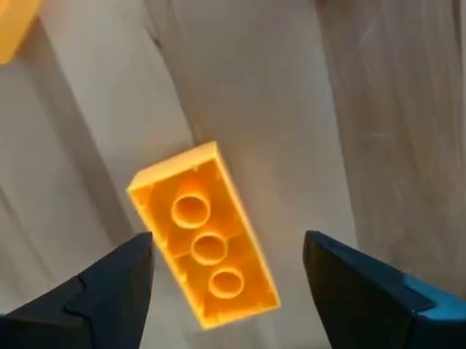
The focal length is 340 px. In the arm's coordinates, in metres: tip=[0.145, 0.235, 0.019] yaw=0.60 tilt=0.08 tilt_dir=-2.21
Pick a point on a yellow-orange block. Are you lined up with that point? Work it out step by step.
Yellow-orange block: at (204, 234)
Spot straight below the gripper: (232, 230)
Offset right in the image ≈ -0.009 m
Offset up in the image ≈ 0.000 m
Image right, in the arm's axes = (cos(yaw), sin(yaw)) = (cos(0.60), sin(0.60)) = (0.825, 0.565)
Image up, in the arm's axes = (-sin(yaw), cos(yaw)) = (-0.565, 0.825)
Move = offset right · image right + offset up · image up = -0.009 · (0.825, 0.565) + 0.000 · (-0.565, 0.825) = (-0.007, -0.005) m
Goal = tip + move = (0.145, 0.235) + (-0.007, -0.005) = (0.138, 0.230) m
Distance to move = √((-0.007)² + (-0.005)²) = 0.009 m
Lined up (within 0.02 m)? 0.009 < 0.02, so yes
